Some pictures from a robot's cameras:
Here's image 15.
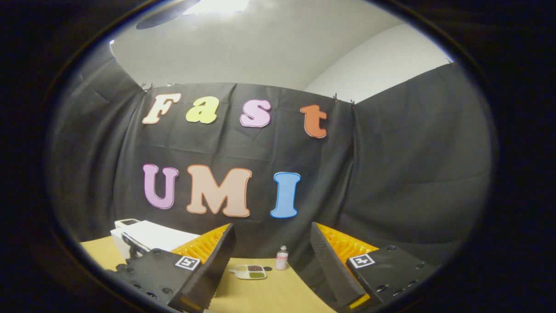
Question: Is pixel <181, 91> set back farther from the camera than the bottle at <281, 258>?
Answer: yep

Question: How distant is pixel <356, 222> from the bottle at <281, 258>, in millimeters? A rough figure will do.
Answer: 501 mm

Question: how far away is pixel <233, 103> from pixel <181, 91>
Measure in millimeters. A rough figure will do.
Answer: 422 mm

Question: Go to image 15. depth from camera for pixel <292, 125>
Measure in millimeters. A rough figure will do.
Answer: 973 mm

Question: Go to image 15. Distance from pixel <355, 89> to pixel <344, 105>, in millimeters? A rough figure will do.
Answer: 395 mm

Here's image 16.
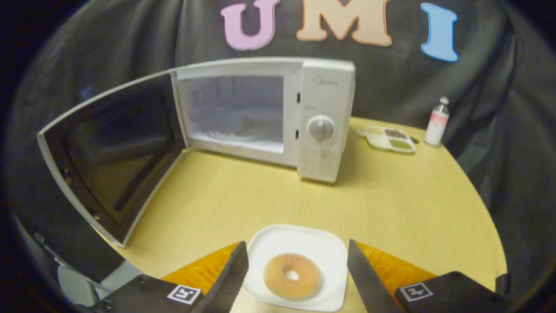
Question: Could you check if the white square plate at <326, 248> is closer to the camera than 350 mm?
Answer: yep

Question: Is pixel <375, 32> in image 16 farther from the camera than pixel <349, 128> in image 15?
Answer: nope

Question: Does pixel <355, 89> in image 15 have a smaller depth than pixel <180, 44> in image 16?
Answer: nope

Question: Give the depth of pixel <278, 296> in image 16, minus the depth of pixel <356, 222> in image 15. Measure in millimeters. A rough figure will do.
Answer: -526 mm

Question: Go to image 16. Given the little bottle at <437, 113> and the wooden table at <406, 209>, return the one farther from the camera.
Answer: the little bottle

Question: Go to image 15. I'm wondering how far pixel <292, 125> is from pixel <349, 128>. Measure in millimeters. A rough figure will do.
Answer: 455 mm

